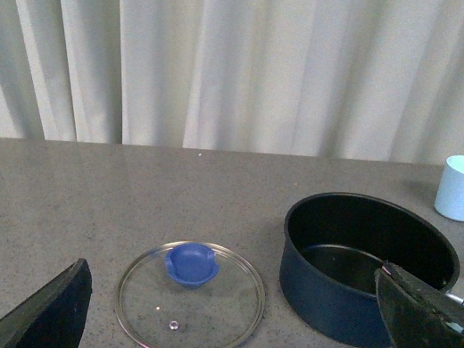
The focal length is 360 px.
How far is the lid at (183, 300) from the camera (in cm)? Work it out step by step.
True size ~ 16.6 cm
Endpoints: (116, 297), (264, 304)
Size in pixels = sqrt((264 - 116)**2 + (304 - 297)**2) = 148 px
Depth = focal length * true size / size in pixels = 360 * 16.6 / 148 = 40.4 cm
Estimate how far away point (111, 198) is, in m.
0.58
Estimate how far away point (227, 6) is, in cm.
59.7
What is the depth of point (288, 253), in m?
0.38
